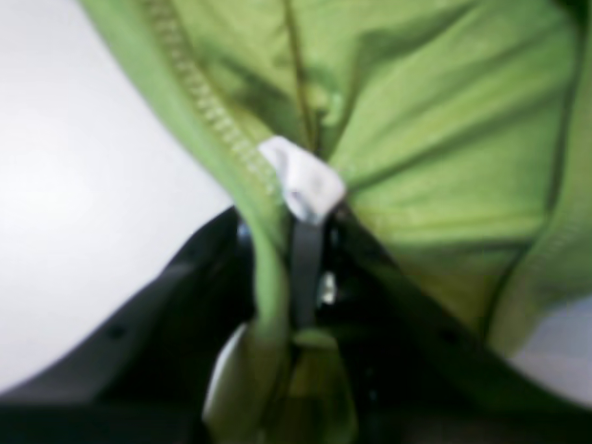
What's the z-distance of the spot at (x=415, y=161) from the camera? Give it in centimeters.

Approximately 12.1 centimeters.

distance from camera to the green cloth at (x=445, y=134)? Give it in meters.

Approximately 0.121 meters.

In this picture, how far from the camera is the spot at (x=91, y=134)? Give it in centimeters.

Approximately 11.1 centimeters.

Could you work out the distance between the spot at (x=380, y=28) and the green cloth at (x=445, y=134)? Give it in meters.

Approximately 0.042 meters.

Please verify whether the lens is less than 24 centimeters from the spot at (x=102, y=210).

Yes.

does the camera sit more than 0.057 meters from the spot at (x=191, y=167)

Yes.

